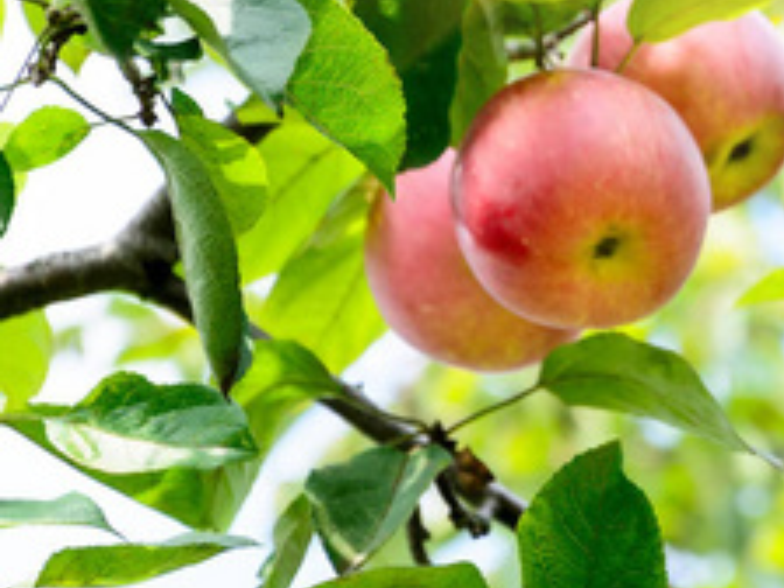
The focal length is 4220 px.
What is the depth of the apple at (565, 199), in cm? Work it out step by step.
Endpoints: (581, 69), (581, 331)
Real size ≈ 7.0 cm
Size in the image = 331 - 69 = 262 px
Depth = focal length * real size / size in the image = 4220 * 7.0 / 262 = 112.7 cm
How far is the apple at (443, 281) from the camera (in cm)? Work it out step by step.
Endpoints: (398, 174), (526, 367)
Real size ≈ 6.4 cm
Size in the image = sqrt((526 - 398)^2 + (367 - 174)^2) = 232 px
Depth = focal length * real size / size in the image = 4220 * 6.4 / 232 = 116.4 cm
